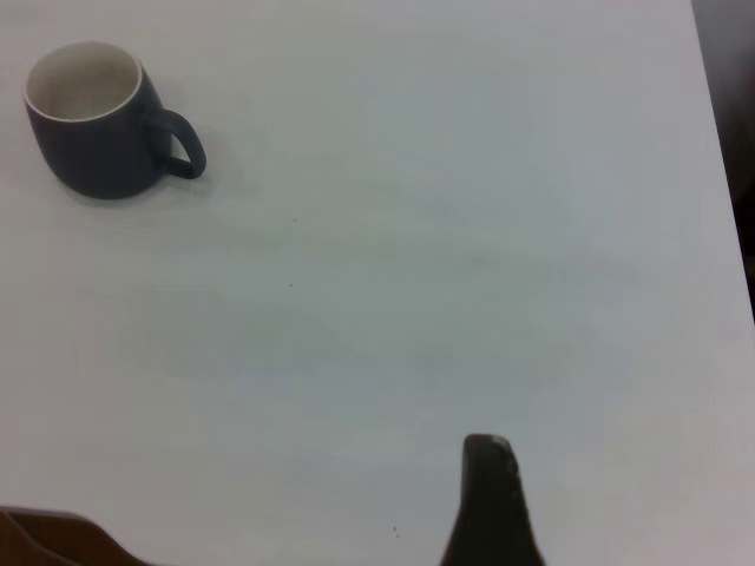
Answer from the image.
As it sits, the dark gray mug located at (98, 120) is 3.7 inches tall.
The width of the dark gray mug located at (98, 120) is 3.7 inches.
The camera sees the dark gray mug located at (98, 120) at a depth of 18.8 inches.
